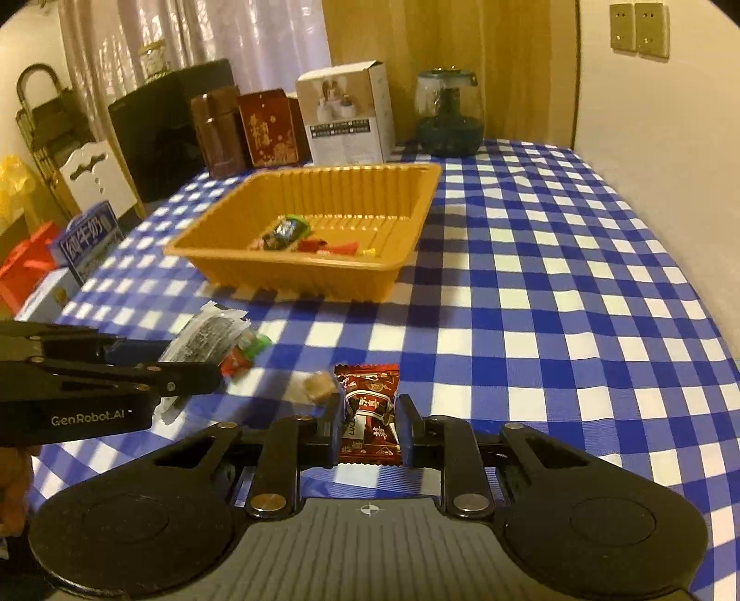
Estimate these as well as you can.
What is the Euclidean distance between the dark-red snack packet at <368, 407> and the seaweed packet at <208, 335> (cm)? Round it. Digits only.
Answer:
12
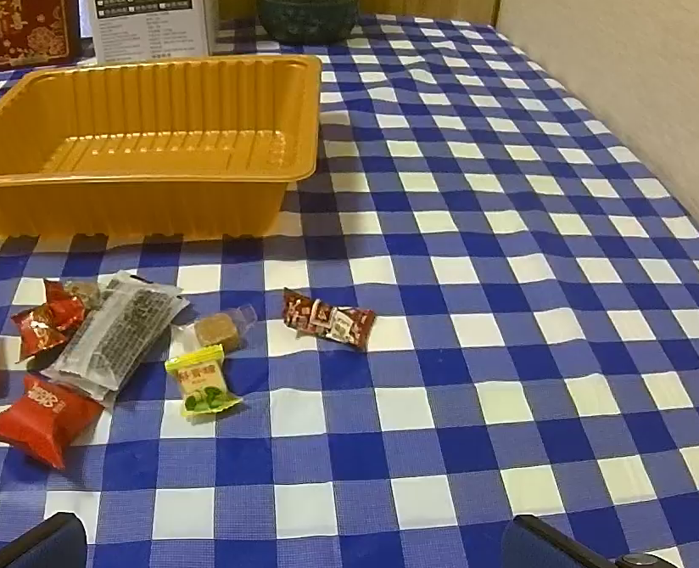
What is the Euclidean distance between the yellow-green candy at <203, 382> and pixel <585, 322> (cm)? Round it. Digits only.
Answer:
24
